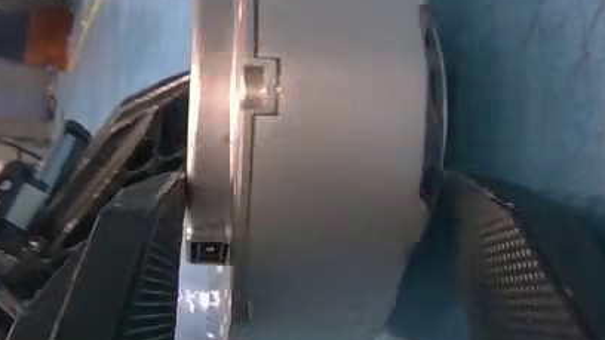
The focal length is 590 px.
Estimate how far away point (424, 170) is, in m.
0.090
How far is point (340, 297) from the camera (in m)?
0.098
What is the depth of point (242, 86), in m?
0.087
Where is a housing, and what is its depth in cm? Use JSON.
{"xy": [321, 115], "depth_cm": 8.7}
